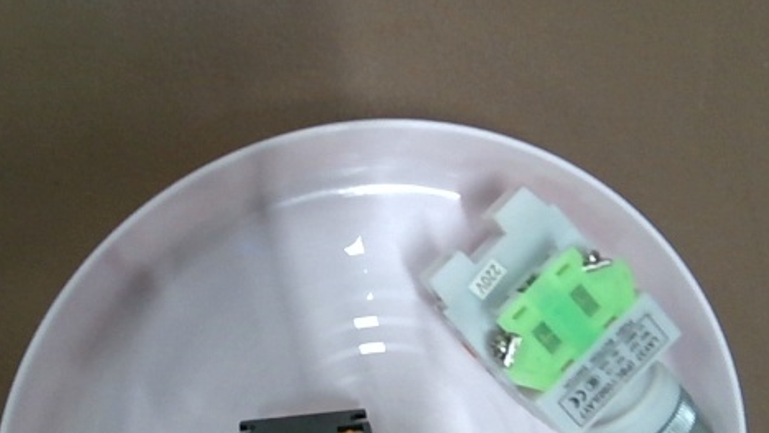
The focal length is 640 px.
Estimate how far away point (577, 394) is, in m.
0.141
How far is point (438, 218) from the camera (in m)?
0.156
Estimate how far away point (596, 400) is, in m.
0.142
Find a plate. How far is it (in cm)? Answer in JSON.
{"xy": [256, 293], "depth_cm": 15.4}
